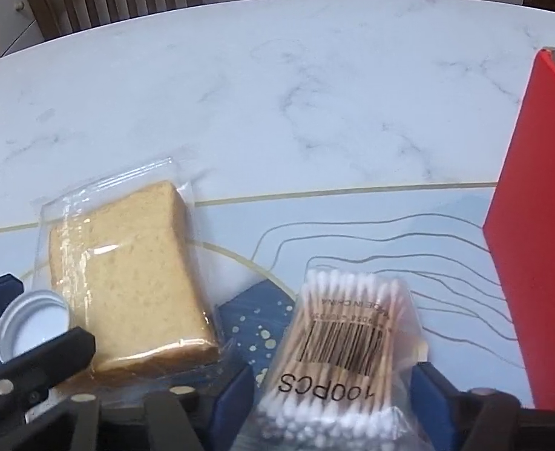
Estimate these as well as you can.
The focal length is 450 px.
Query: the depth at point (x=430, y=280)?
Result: 204 millimeters
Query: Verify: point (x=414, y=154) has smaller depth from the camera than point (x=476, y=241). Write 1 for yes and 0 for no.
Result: 0
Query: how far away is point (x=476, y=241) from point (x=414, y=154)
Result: 70 millimeters
